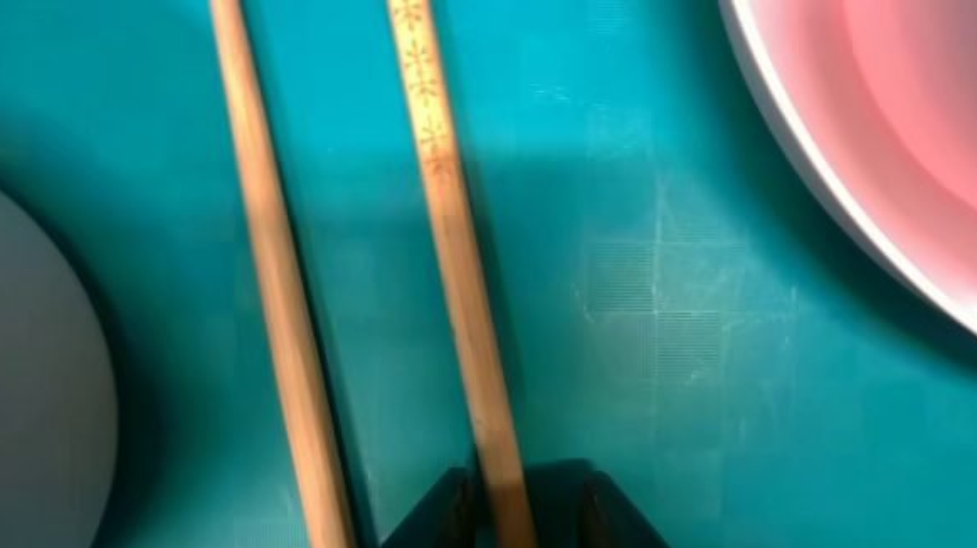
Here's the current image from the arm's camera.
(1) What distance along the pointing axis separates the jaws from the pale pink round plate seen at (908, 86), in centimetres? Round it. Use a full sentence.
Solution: In the gripper's forward direction, the gap from the tips to the pale pink round plate seen at (908, 86) measures 3 centimetres.
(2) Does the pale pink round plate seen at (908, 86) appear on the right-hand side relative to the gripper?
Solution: yes
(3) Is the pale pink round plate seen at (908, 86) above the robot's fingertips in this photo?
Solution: Yes.
